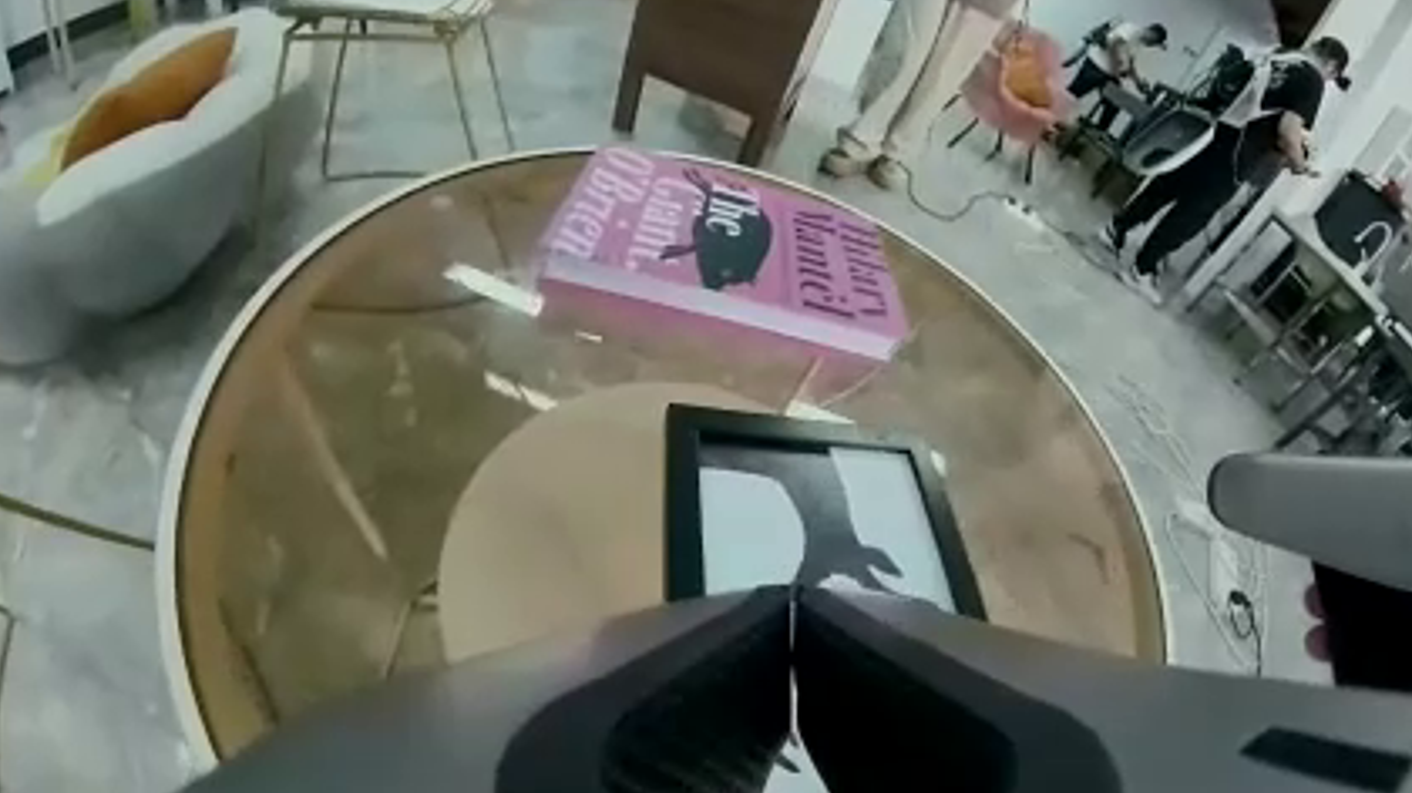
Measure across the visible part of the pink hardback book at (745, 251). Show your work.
Real span ≈ 23.8 cm
Edge pixels: (560, 209), (891, 284)
Span in the image = √((891 − 560)² + (284 − 209)²) = 339 px
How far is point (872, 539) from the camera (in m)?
0.242
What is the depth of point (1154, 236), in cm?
234.9
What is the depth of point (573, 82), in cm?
158.4
